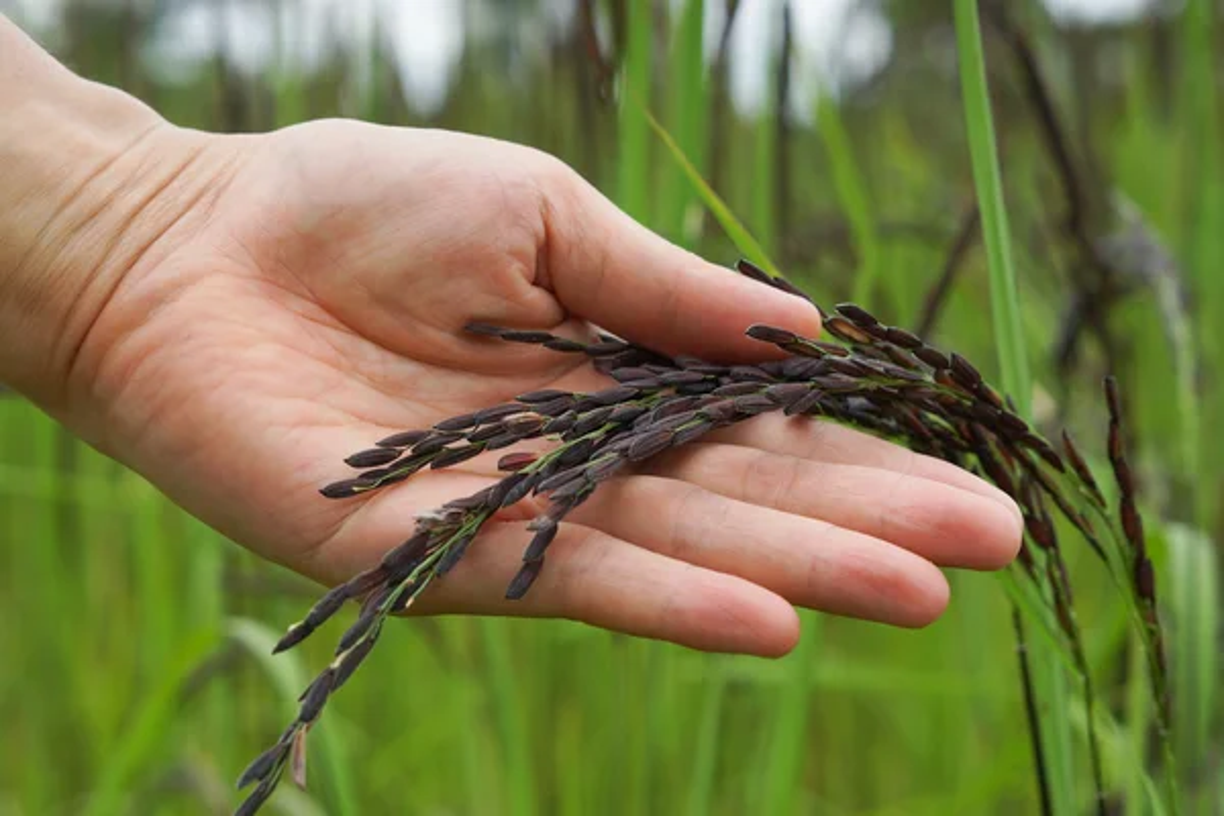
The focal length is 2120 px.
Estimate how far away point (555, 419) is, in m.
0.329
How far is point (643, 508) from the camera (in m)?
0.363
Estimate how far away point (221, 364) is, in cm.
40.2
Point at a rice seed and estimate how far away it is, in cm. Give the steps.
Location: (1082, 468)
Edges: (1063, 431), (1102, 506)
Size in the image = √((1102 − 1063)² + (506 − 431)²) = 85 px
Physical size ≈ 1.3 cm
Distance = focal length × physical size / size in the image = 2120 × 1.3 / 85 = 32.4 cm
